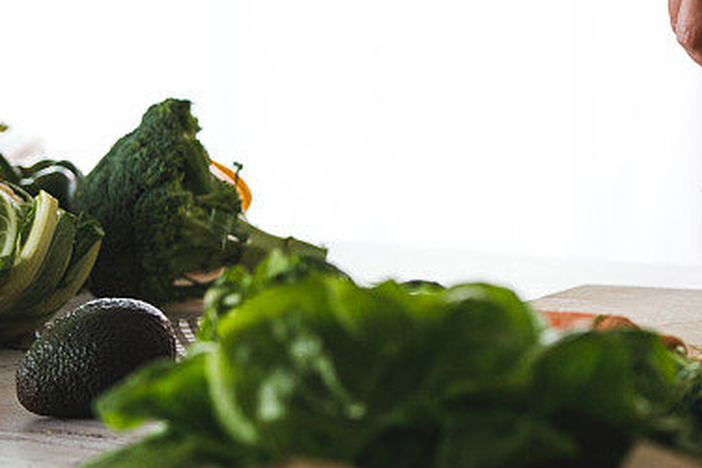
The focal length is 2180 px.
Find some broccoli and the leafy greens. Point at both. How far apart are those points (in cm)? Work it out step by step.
Broccoli: at (168, 213), depth ≈ 154.9 cm
Leafy greens: at (394, 396), depth ≈ 91.0 cm
Offset across the image ≈ 23.1 cm
Depth offset = 154.9 - 91.0 = 63.9 cm
Straight-line distance = √(offset across the image² + depth offset²) = √(23.1² + 63.9²) = 67.9 cm
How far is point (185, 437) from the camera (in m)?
0.94
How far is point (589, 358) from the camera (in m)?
0.92
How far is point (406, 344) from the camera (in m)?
0.92
